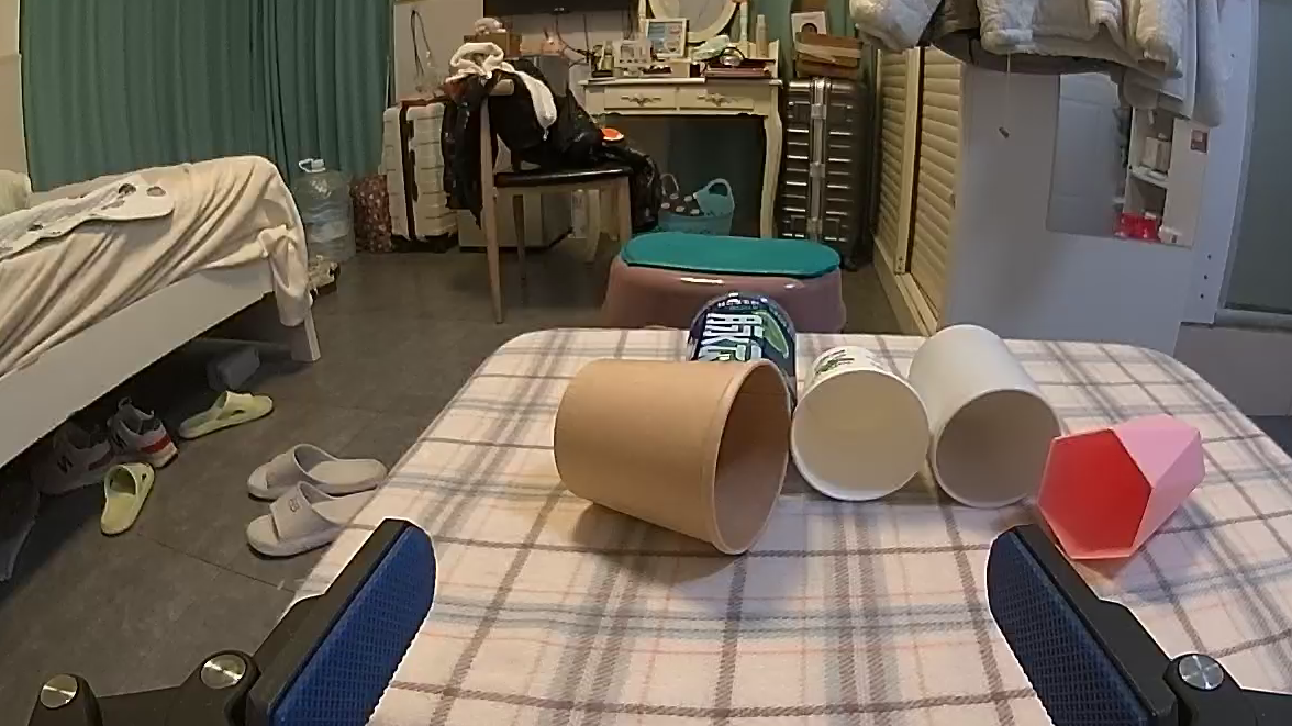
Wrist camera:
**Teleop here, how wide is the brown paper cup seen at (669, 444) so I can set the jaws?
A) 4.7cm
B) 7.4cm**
B

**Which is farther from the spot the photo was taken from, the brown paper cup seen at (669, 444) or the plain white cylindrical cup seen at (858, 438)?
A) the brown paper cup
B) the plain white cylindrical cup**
B

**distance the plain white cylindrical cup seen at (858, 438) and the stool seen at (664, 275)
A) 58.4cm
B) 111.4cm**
A

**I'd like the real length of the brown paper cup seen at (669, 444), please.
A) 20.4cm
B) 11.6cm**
B

